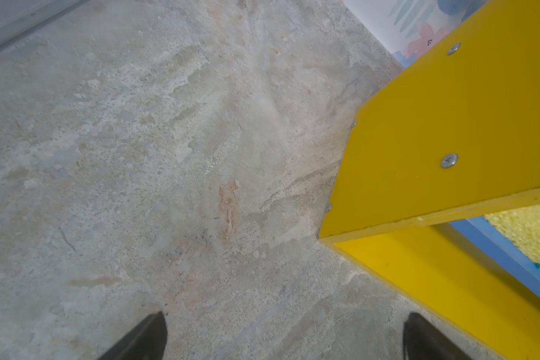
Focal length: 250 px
Centering the claw on the yellow sponge @ (x=530, y=225) means moving it 5.9 inches to the right and 0.0 inches up.
From the lens, the yellow sponge @ (x=530, y=225) is about 5.9 inches away.
